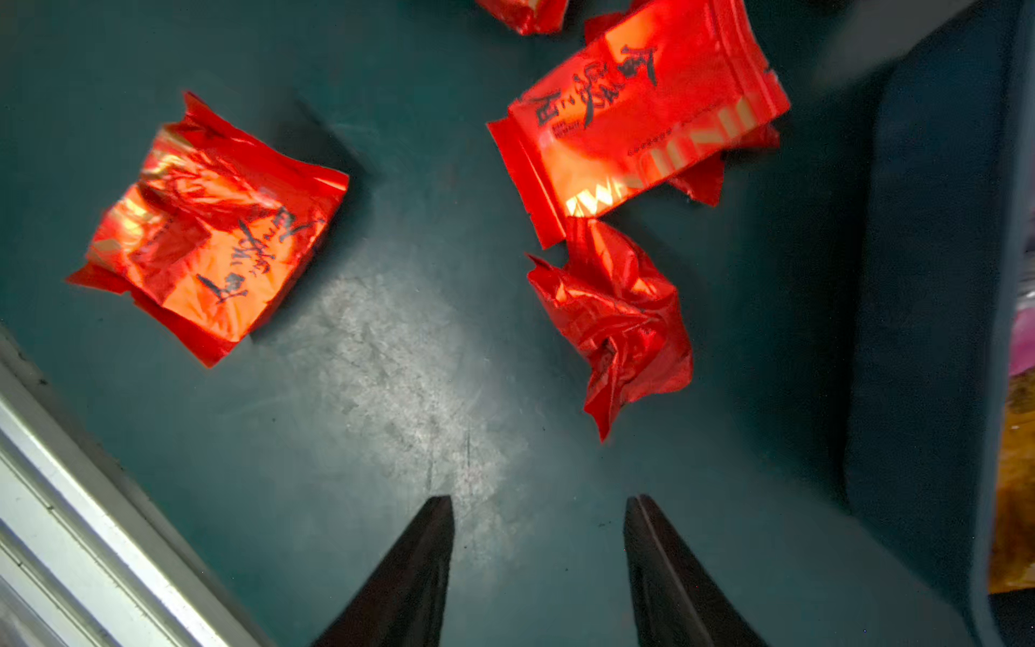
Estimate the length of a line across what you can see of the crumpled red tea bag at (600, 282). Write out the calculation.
True size: about 7.6 cm
Edges: (574, 220), (649, 394)
Apparent size = sqrt((649 - 574)^2 + (394 - 220)^2) = 189 px
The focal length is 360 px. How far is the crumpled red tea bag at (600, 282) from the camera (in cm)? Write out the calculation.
Depth = focal length * true size / apparent size = 360 * 7.6 / 189 = 14.5 cm
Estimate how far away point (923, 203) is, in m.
0.143
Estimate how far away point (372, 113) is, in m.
0.170
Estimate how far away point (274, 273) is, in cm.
15.2
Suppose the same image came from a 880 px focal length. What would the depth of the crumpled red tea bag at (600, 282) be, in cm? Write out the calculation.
Depth = focal length * true size / apparent size = 880 * 7.6 / 189 = 35.4 cm
